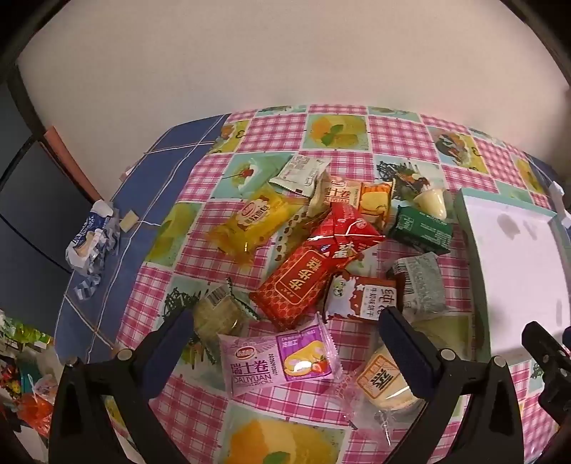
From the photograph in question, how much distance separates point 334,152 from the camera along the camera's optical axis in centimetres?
32.5

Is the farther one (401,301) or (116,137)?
(116,137)

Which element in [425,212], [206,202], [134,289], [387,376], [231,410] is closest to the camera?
[387,376]

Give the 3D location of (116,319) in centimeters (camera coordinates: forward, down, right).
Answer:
(24.0, 10.9, -24.7)

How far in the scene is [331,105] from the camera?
40.1 cm

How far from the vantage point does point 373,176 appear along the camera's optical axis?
285 millimetres

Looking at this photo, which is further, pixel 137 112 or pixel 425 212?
pixel 137 112

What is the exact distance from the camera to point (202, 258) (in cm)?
26.6

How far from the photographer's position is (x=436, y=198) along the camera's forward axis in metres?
0.212

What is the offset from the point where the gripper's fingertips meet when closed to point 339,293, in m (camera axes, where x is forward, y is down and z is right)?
(0.058, 0.008, 0.050)

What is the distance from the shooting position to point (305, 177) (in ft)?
0.914

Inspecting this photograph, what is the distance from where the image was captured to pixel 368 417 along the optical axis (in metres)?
0.143

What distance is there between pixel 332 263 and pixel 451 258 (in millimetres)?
149

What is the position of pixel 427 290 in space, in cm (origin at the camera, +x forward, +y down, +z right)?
(17.0, 4.2, 13.3)

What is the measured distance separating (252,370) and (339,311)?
0.295ft

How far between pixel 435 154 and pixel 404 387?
1.174 ft

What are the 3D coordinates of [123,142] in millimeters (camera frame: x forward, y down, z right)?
(616, -401, -631)

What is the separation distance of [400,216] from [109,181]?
1.212 meters

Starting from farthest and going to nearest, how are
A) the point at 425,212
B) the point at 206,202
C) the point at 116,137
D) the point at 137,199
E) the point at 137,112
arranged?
the point at 116,137 > the point at 137,112 > the point at 137,199 > the point at 206,202 > the point at 425,212

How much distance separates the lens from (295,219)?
27.1 cm

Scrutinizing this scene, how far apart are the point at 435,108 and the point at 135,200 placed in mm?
676

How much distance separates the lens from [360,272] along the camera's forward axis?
221mm

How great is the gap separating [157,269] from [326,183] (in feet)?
0.823

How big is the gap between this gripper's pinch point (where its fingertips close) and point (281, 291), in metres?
0.084

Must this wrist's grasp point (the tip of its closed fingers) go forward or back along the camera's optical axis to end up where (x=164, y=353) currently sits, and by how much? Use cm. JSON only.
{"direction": "back", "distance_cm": 6.1}

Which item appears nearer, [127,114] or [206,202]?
[206,202]

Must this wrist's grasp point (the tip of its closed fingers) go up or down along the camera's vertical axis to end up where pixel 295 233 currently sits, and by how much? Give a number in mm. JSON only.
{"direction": "up", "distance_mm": 48}
